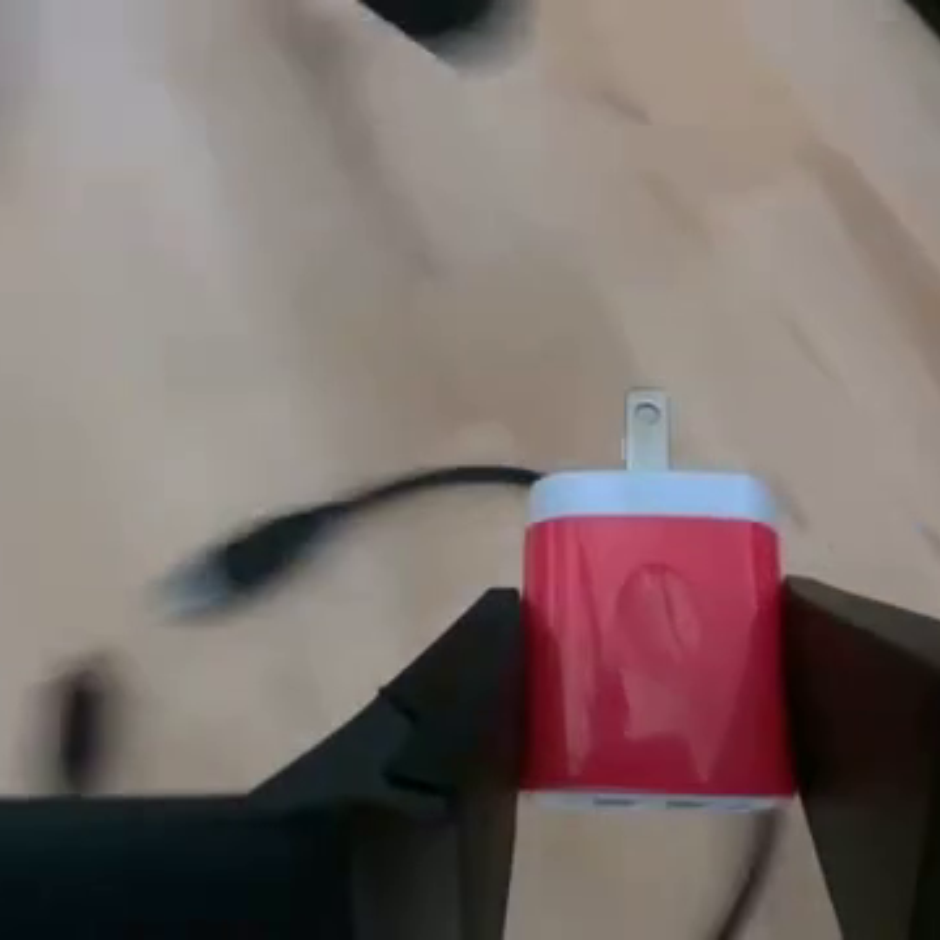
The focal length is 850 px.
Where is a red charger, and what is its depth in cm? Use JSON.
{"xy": [654, 536], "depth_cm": 10.0}
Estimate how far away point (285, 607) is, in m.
0.211
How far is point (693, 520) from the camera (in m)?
0.101
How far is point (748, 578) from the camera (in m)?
0.098
